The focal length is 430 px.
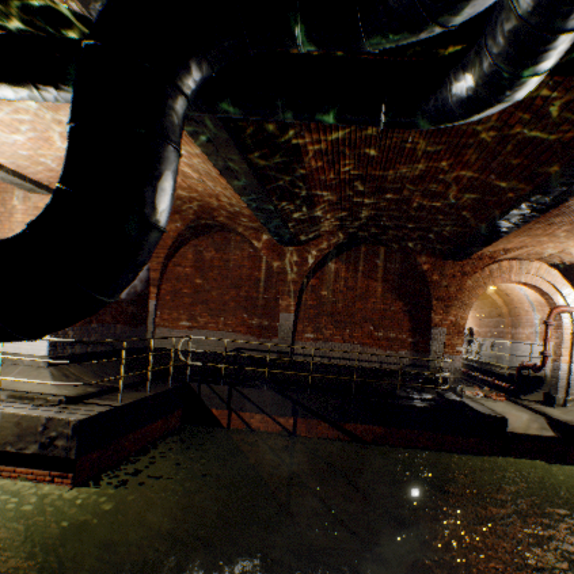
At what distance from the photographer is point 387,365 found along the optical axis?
14.0 meters

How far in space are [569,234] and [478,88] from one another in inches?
329

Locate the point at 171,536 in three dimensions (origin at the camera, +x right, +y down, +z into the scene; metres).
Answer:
(-3.19, 6.94, 11.68)

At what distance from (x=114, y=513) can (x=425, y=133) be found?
9.17 m

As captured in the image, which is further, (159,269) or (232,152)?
(159,269)

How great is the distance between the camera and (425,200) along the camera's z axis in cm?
888

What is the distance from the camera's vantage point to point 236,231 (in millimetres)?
13999

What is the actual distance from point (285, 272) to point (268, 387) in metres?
3.81

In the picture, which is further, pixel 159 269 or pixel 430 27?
pixel 159 269

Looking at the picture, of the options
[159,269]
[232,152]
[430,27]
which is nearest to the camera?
[430,27]

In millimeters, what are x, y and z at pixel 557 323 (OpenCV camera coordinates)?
(9068, 1230, 13738)

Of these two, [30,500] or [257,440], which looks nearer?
[30,500]

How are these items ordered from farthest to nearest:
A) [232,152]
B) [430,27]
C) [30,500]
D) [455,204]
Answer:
[455,204]
[30,500]
[232,152]
[430,27]

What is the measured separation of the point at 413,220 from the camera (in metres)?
10.5

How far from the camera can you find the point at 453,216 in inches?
365

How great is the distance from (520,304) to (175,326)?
46.3 ft

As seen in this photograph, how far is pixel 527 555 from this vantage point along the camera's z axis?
35.9 ft

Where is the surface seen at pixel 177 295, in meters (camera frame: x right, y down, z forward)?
(-3.67, 0.35, 15.18)

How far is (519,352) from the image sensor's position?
1831cm

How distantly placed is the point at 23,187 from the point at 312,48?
9.29m

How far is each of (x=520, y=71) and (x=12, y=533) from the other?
9.80 meters

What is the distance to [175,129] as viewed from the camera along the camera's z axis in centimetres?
282

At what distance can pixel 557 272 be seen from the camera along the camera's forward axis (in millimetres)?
13368
